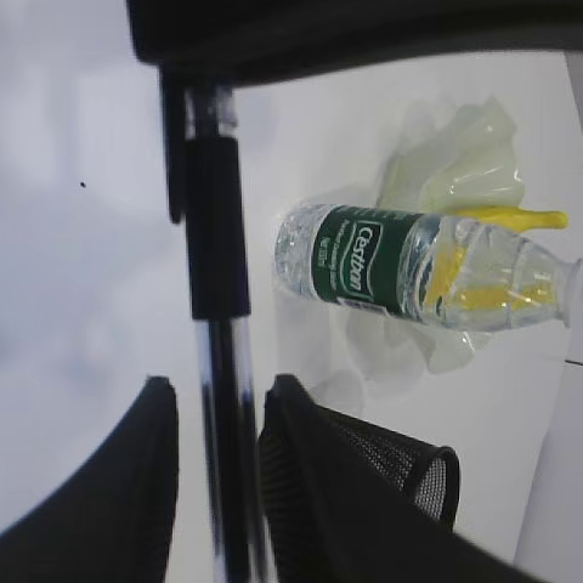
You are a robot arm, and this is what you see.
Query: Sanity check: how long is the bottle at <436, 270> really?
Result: 16.8 centimetres
